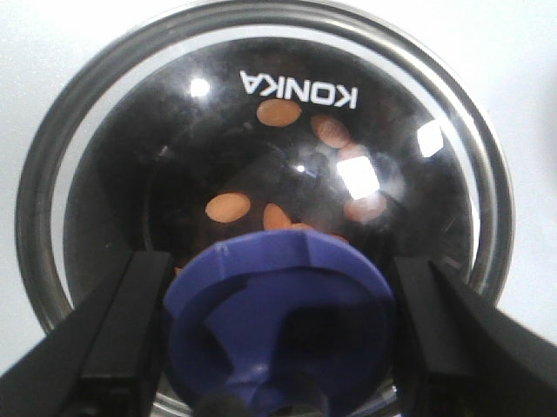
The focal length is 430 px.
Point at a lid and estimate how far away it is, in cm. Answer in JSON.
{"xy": [387, 145], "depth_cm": 18.5}
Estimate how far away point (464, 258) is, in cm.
17.8
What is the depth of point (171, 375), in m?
0.09
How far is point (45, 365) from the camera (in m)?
0.07
